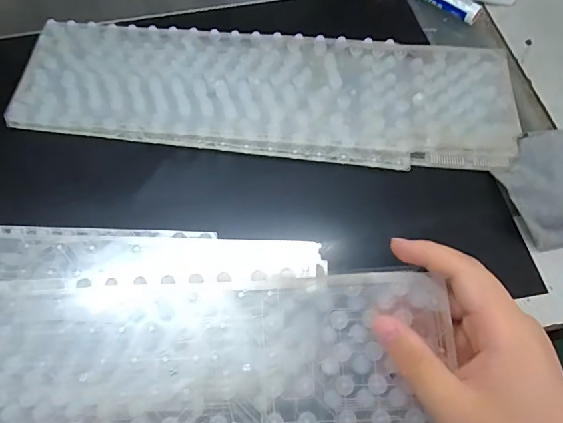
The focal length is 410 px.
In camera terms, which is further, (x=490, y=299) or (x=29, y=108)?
(x=29, y=108)

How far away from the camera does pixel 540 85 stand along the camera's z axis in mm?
363

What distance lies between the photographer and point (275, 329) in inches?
10.03

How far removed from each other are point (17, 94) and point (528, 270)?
0.427 m

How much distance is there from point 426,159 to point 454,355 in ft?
0.501

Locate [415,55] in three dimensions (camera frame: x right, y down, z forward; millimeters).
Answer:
(116, -135, 362)

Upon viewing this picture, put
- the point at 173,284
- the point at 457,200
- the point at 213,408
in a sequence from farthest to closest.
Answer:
the point at 457,200 > the point at 173,284 > the point at 213,408

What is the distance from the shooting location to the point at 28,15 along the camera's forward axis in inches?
21.56

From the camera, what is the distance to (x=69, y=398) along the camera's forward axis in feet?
0.790

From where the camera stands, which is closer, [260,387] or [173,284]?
[260,387]

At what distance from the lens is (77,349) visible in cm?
25.3

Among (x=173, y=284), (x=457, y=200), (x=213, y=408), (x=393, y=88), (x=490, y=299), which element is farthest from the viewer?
(x=393, y=88)

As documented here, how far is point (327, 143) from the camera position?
32.2 cm

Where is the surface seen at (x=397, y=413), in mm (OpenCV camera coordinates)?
(67, 117, 234)

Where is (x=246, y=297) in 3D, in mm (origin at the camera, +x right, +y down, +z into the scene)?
(-23, 56, 263)

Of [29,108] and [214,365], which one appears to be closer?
[214,365]

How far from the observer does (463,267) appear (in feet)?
0.698

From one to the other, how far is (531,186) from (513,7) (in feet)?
0.703

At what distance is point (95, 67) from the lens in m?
0.361

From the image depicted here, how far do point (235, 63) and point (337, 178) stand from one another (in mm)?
140

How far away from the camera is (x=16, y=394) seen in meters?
0.243

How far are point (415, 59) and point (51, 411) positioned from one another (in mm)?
379
